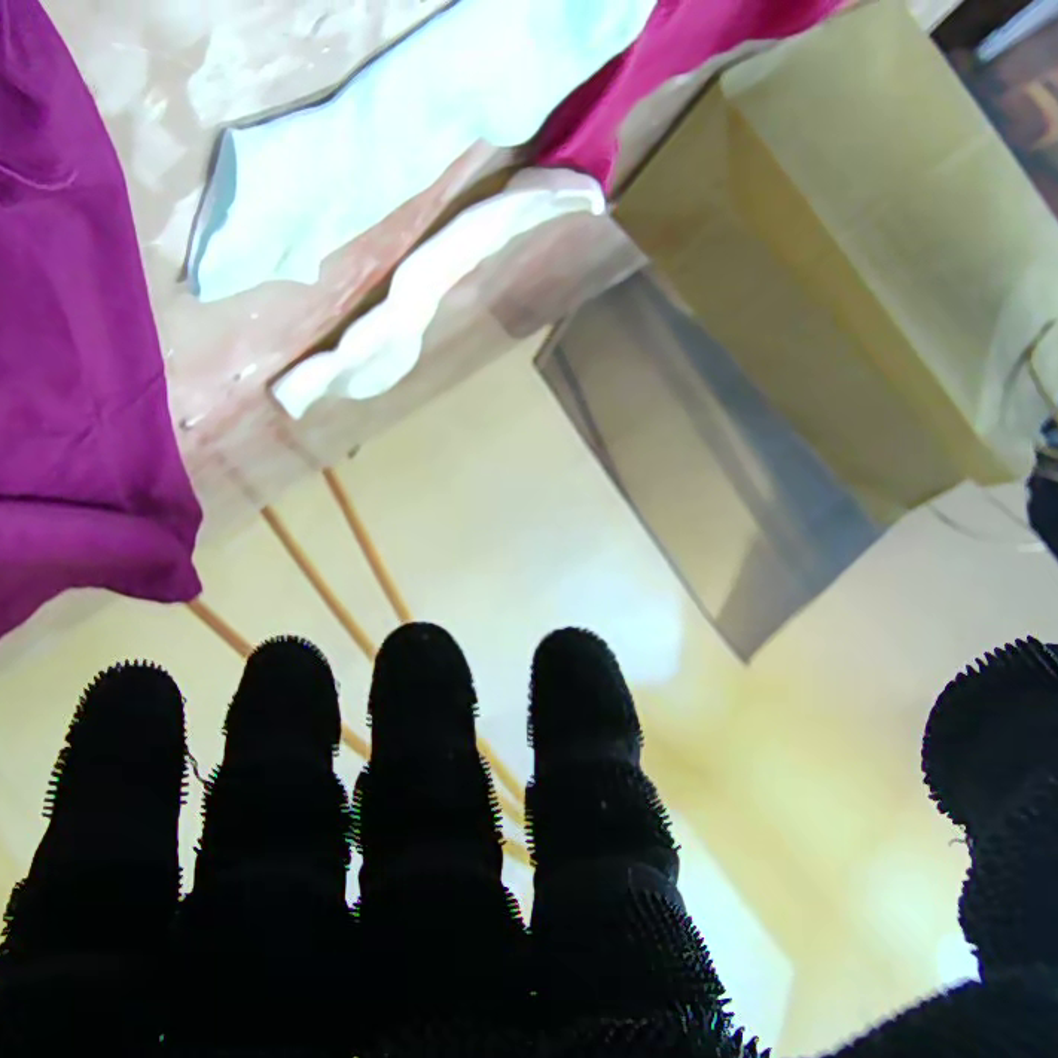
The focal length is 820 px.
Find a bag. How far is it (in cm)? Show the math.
Pixel: (842, 225)
Opposite edges: (730, 70), (1023, 473)
Size in pixels = sqrt((1023 - 730)^2 + (473 - 70)^2) = 498 px
True size ≈ 27.0 cm
Depth = focal length * true size / size in pixels = 820 * 27.0 / 498 = 44.5 cm
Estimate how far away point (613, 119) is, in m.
0.339
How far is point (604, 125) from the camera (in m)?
0.333
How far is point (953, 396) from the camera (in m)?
0.438
